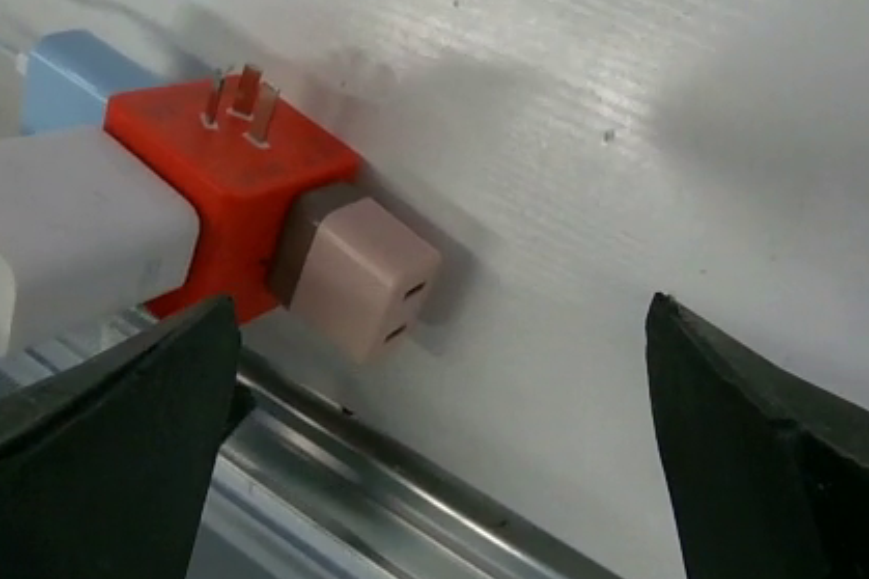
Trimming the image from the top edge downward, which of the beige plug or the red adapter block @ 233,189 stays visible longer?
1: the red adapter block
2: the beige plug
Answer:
2
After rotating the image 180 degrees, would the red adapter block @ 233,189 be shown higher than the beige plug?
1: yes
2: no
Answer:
2
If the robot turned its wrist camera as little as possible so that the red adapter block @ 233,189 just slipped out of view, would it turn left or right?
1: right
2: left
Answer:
1
